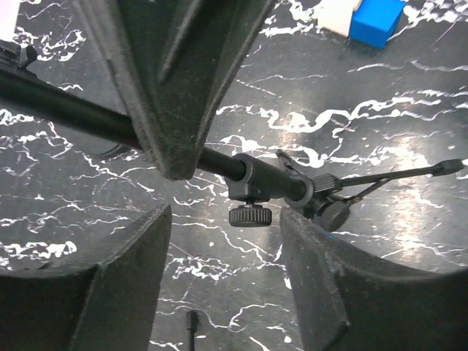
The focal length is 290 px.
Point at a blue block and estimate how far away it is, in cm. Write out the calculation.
Location: (374, 22)
Edges: (355, 12), (395, 26)
Size in pixels = sqrt((395 - 355)^2 + (26 - 12)^2) = 42 px
Actual size: about 4.2 cm
Distance = focal length * actual size / size in pixels = 290 * 4.2 / 42 = 29.0 cm
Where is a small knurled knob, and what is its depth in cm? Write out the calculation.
Location: (246, 216)
Edges: (229, 215), (271, 215)
Size in pixels = 271 - 229 = 42 px
Actual size: about 2.2 cm
Distance = focal length * actual size / size in pixels = 290 * 2.2 / 42 = 15.2 cm
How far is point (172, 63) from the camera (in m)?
0.091
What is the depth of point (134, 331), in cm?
9.6
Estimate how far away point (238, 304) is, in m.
0.312
